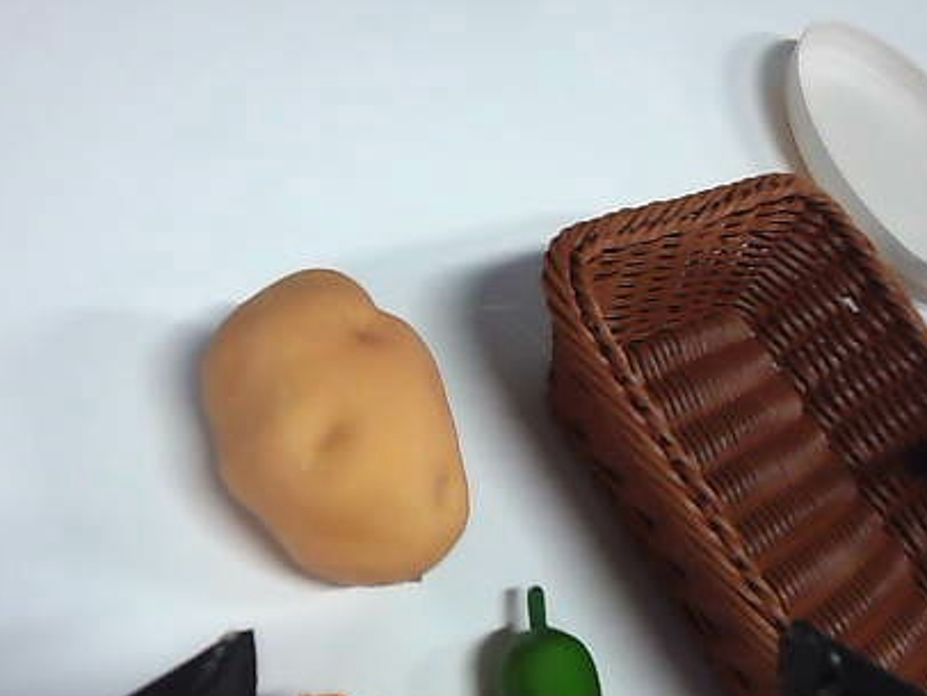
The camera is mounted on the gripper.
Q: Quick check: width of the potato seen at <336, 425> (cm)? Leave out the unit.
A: 6.7
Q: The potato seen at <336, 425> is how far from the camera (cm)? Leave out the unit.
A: 26.9
